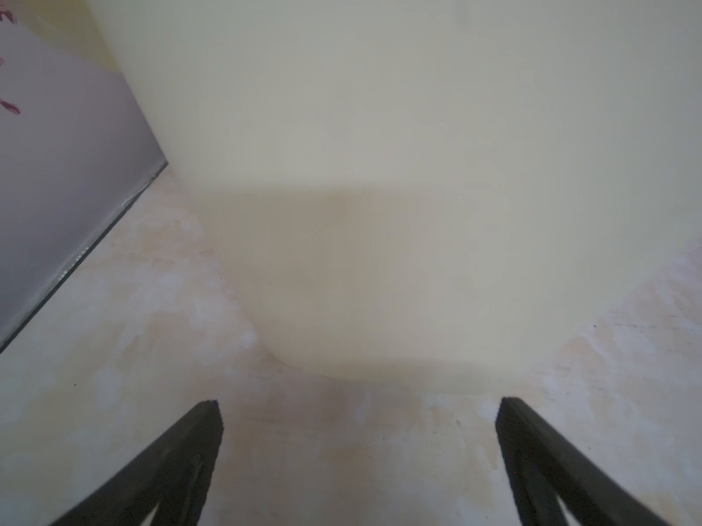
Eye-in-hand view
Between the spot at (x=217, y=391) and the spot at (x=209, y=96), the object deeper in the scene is the spot at (x=217, y=391).
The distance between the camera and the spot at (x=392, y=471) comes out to 0.158 m.
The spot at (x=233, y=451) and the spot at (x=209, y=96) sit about 0.165 m from each other.
